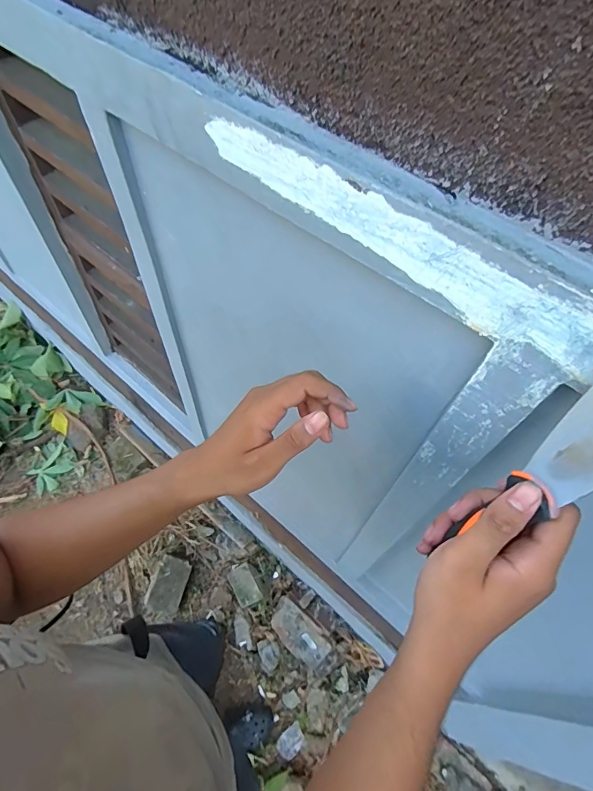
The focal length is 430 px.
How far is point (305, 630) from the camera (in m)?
1.319
